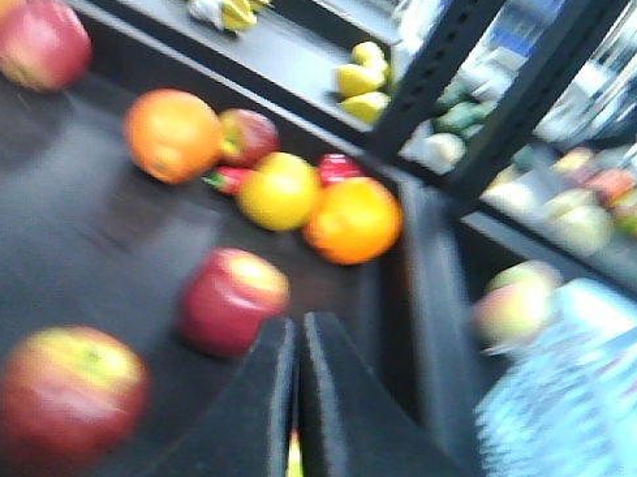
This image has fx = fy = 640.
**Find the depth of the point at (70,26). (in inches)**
26.2 inches.

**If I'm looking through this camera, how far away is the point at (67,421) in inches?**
12.3 inches.

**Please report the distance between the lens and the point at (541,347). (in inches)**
19.8 inches.

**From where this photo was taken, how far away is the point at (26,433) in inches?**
12.3 inches.

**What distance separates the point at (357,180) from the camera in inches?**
28.2 inches.

